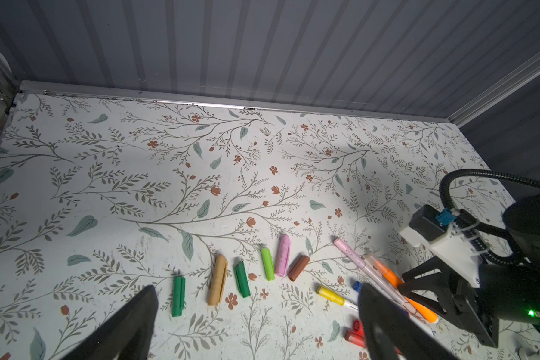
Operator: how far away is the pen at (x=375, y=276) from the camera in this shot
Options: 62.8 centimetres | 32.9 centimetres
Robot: 32.9 centimetres
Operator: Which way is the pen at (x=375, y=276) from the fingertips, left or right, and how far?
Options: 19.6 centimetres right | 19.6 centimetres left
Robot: 19.6 centimetres right
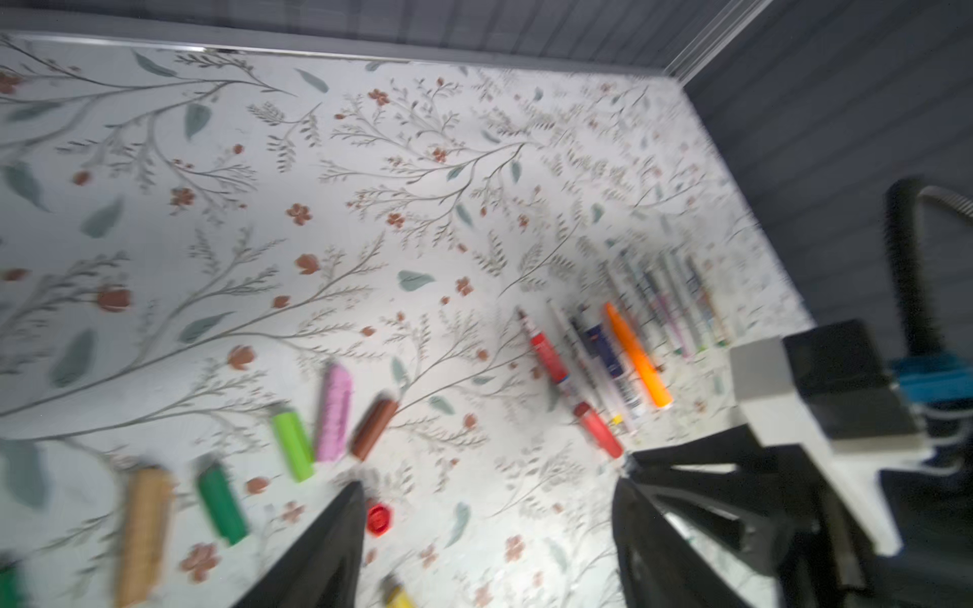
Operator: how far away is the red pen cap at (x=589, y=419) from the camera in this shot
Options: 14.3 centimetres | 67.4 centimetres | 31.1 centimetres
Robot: 31.1 centimetres
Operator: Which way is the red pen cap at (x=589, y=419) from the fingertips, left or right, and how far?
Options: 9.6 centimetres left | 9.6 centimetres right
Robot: 9.6 centimetres right
